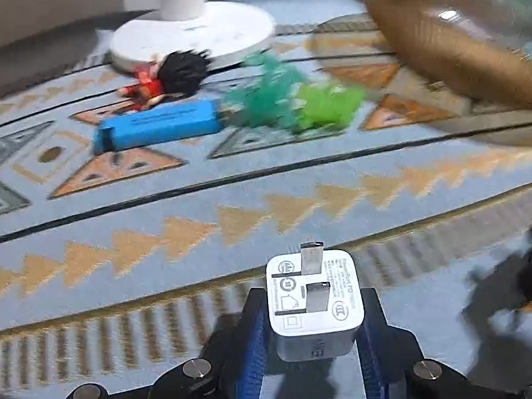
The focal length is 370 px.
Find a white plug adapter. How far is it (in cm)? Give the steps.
Position in the image: (315, 306)
Endpoints: (268, 307), (360, 295)
Span in the image = sqrt((360 - 268)^2 + (307 - 295)^2) = 93 px
True span ≈ 2.6 cm
Depth = focal length * true span / span in the image = 370 * 2.6 / 93 = 10.3 cm
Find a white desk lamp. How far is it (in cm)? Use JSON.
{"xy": [228, 29], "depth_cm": 30.0}
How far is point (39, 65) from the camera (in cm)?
28.2
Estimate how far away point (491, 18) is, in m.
0.382
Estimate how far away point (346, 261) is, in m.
0.110
